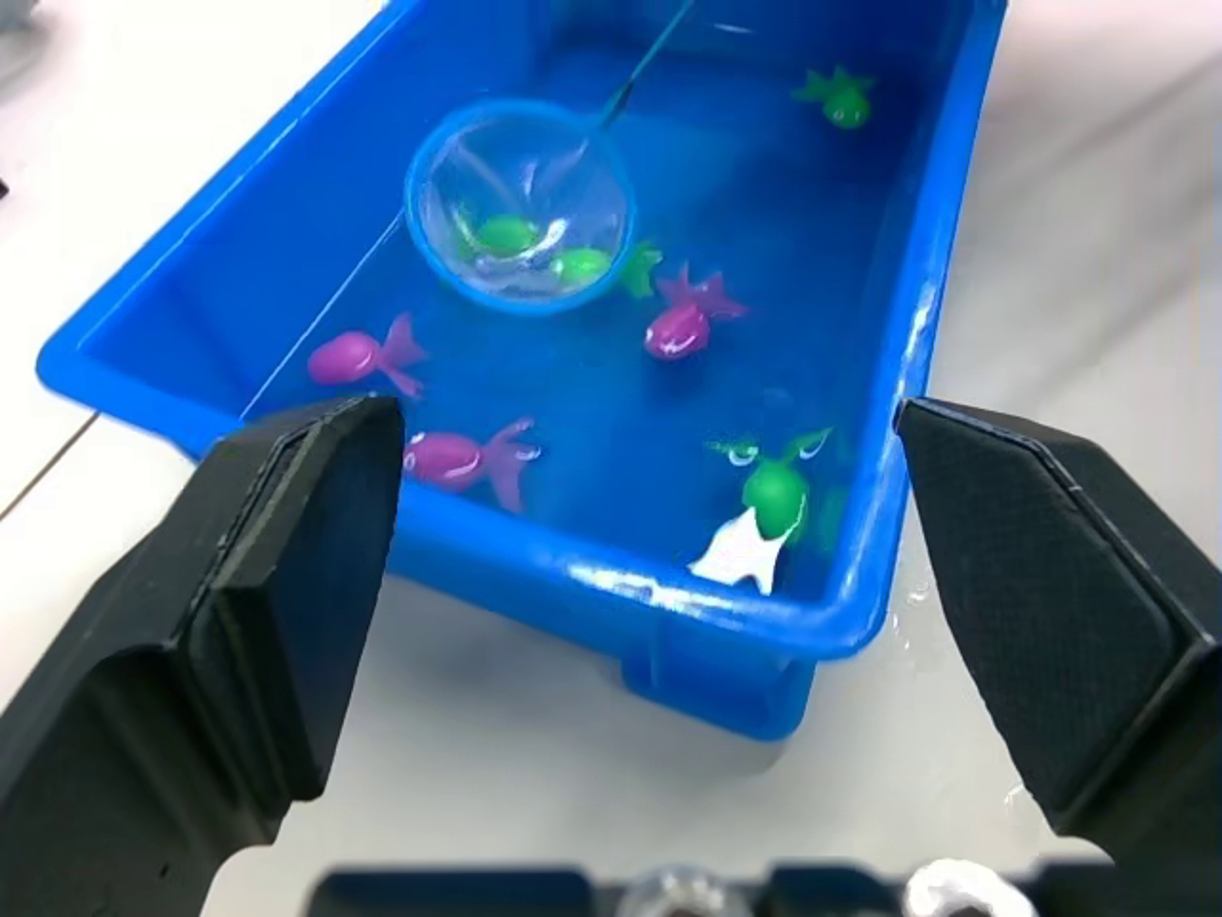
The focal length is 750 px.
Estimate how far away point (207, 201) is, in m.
0.199
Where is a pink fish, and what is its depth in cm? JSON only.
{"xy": [443, 459], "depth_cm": 21.4}
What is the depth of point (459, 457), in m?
0.214
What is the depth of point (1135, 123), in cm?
32.3
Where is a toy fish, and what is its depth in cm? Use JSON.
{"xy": [676, 335], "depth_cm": 23.2}
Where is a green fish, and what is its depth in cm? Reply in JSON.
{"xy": [842, 94], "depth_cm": 29.6}
